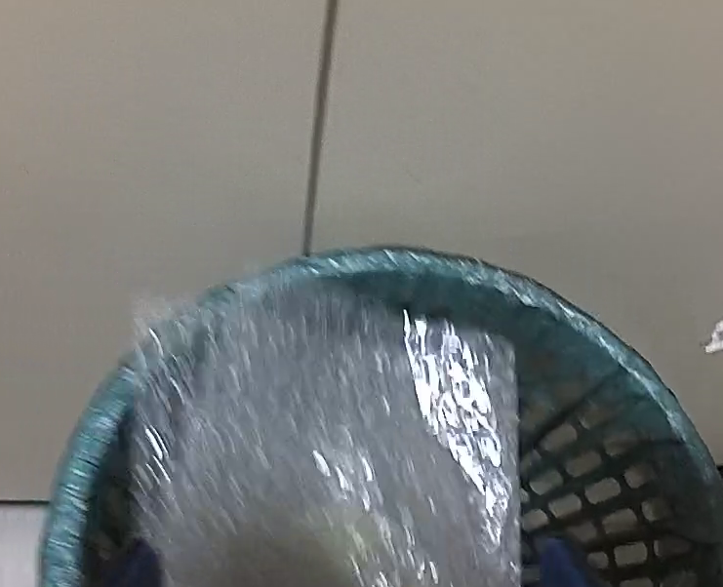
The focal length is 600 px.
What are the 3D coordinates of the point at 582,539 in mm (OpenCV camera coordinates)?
(126, 134, 300)

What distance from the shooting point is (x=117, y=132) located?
0.23 meters

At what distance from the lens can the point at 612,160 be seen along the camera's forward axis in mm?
261

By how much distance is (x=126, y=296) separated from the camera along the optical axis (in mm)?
311

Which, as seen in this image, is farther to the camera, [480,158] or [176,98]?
[480,158]

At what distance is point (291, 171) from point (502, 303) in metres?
0.12

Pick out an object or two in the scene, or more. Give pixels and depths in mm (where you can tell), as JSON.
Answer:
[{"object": "round teal mesh wastebasket", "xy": [664, 441]}, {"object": "bin", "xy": [635, 382], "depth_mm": 265}]

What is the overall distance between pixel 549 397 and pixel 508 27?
0.19 metres

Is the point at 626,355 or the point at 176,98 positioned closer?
the point at 176,98

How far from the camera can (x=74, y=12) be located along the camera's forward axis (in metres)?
0.18

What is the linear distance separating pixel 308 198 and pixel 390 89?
0.223ft

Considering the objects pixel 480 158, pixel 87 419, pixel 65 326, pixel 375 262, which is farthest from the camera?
pixel 65 326

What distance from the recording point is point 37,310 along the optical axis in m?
0.31

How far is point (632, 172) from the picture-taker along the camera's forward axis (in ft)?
0.87

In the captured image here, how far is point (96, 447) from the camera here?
0.20 m

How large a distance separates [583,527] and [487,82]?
0.24m

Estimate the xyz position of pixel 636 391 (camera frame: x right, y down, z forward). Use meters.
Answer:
(0.133, 0.043, 0.265)

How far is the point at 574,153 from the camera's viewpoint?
10.15 inches
